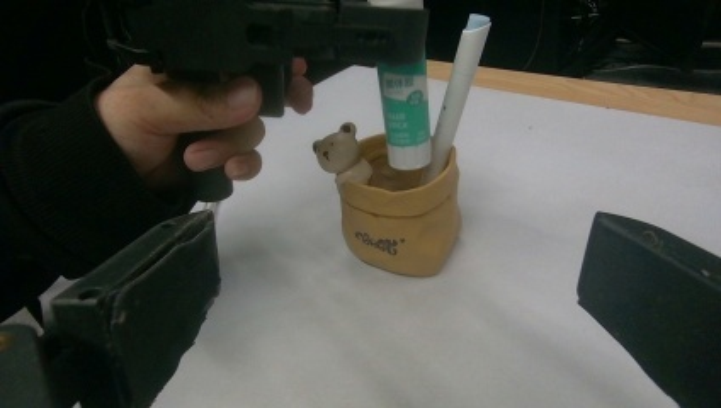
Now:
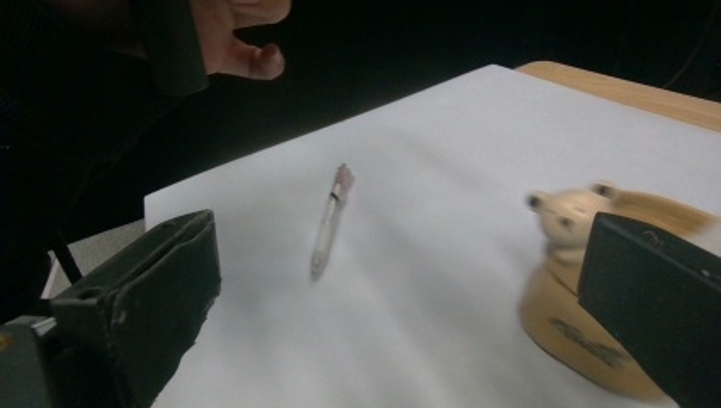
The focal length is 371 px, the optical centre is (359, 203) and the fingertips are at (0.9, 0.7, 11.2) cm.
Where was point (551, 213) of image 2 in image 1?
[320, 151]
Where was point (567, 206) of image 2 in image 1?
[327, 144]
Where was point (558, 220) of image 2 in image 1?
[322, 154]
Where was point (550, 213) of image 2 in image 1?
[320, 151]
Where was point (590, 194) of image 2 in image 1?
[341, 133]
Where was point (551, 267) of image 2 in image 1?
[340, 192]
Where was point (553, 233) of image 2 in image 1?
[324, 164]
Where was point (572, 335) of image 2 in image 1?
[367, 240]
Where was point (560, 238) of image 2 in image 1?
[328, 167]
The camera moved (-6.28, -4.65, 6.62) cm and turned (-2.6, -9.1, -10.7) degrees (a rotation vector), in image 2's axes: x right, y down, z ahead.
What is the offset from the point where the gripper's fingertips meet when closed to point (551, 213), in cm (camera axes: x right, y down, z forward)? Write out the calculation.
In image 1: (320, 151)
Lens distortion: small
Without the rotation = (320, 151) rotated by (2.6, 9.1, 10.7) degrees = (391, 133)
Parallax in x = 391 − 551 = -160 px
Pixels from centre = 391 − 359 = 32 px
Depth = (focal length × move right − pixels from centre × move ahead) / parallax = (371 × (-6.28) − 32 × 6.62) / (-160) = (-2329.88 − 211.84) / (-160) = -2541.72 / (-160) = 15.9 cm
Right of the camera = (x − centre x) × depth / focal length = (551 − 359) × 15.9 / 371 = 8.2 cm
Down from the camera = (y − centre y) × depth / focal length = (213 − 203) × 15.9 / 371 = 0.4 cm
From the fingertips = (right, down, depth) − fingertips = (8.2, 0.4, 15.9) − (0.9, 0.7, 11.2) = (7.3, -0.3, 4.7) cm
Between the fingers? no
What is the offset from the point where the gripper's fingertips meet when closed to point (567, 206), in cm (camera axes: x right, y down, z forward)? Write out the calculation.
In image 1: (327, 144)
Lens distortion: small
Without the rotation = (327, 144) rotated by (2.6, 9.1, 10.7) degrees = (399, 127)
Parallax in x = 399 − 567 = -168 px
Pixels from centre = 399 − 359 = 40 px
Depth = (focal length × move right − pixels from centre × move ahead) / parallax = (371 × (-6.28) − 40 × 6.62) / (-168) = (-2329.88 − 264.8) / (-168) = -2594.68 / (-168) = 15.4 cm
Right of the camera = (x − centre x) × depth / focal length = (567 − 359) × 15.4 / 371 = 8.6 cm
Down from the camera = (y − centre y) × depth / focal length = (206 − 203) × 15.4 / 371 = 0.1 cm
From the fingertips = (right, down, depth) − fingertips = (8.6, 0.1, 15.4) − (0.9, 0.7, 11.2) = (7.7, -0.6, 4.2) cm
Between the fingers? no
